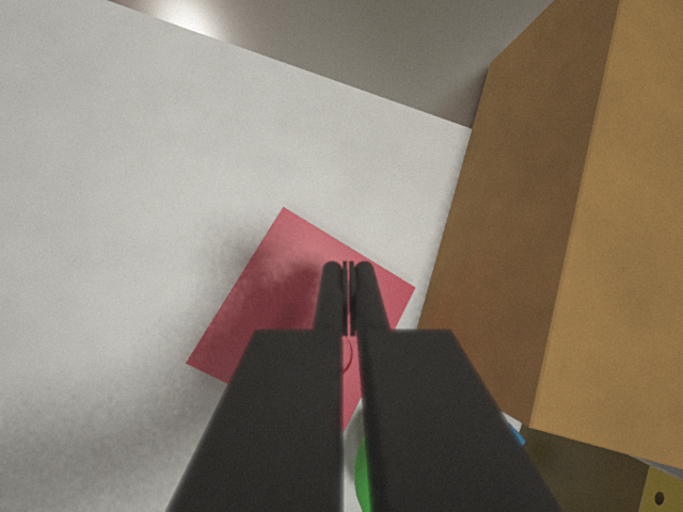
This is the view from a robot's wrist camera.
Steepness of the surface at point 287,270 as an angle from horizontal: 0 degrees
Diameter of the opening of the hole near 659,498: 0.7 cm
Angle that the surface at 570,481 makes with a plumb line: 0 degrees
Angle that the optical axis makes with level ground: 76 degrees
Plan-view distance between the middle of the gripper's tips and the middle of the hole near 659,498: 20.9 cm
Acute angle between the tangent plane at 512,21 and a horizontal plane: 0 degrees
